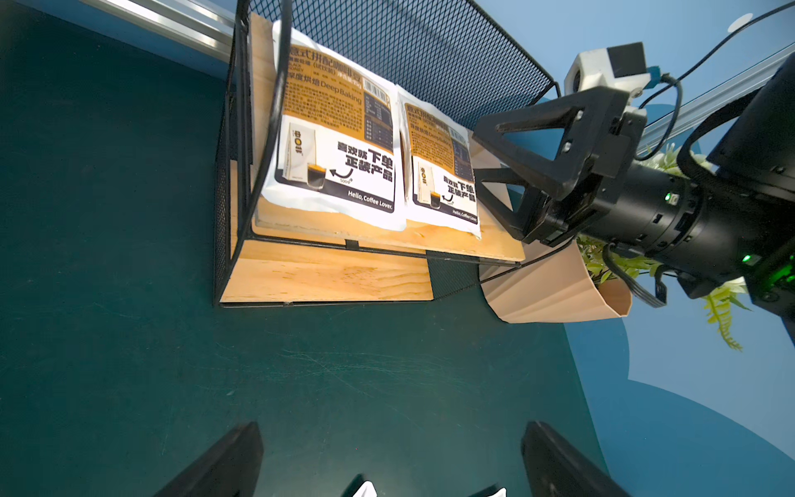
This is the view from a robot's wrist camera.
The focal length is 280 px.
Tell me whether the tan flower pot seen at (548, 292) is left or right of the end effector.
The answer is right.

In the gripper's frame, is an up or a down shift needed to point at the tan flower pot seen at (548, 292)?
It's down in the gripper's frame.

